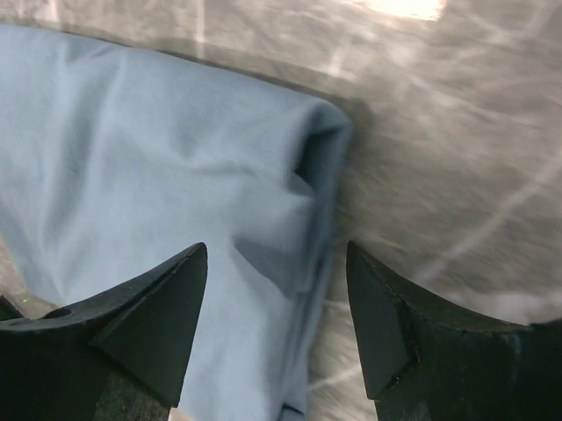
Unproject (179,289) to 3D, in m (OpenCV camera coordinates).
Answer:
(-0.035, 0.026, 0.111)

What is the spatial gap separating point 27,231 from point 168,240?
0.526 ft

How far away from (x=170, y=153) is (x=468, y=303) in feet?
0.435

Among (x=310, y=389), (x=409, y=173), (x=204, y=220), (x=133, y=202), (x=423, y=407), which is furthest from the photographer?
(x=310, y=389)

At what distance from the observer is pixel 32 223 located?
0.248m

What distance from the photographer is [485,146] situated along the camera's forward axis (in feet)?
0.352

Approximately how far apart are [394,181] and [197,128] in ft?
0.259

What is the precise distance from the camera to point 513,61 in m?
0.095

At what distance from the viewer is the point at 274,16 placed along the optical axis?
126 mm

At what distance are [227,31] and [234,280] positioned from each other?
10.8 cm

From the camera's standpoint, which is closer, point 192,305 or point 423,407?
point 423,407

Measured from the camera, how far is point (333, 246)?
0.507 feet

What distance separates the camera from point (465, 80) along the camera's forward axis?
10.3 centimetres

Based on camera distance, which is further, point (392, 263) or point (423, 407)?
point (392, 263)

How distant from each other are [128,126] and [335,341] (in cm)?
14.5

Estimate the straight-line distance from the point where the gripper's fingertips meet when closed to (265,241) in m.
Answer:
0.008

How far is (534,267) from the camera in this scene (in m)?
0.114

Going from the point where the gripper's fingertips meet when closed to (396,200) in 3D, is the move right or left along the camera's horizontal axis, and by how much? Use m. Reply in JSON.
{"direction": "right", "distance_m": 0.046}

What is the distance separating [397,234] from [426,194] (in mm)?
21

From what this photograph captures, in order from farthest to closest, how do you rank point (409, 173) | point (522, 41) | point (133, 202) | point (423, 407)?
1. point (133, 202)
2. point (409, 173)
3. point (522, 41)
4. point (423, 407)

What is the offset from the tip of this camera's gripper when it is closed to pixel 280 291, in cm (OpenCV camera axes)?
(0.2, 1.8, 0.2)

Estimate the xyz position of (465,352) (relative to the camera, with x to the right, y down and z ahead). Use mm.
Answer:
(25, 20, 48)

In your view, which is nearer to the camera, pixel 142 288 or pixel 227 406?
pixel 142 288

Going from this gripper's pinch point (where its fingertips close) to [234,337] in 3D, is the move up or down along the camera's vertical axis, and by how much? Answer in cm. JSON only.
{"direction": "down", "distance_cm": 4.7}

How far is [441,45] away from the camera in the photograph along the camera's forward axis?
4.05 inches

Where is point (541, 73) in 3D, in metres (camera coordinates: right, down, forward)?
(0.069, -0.037, 0.093)

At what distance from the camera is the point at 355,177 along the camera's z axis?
0.444 ft
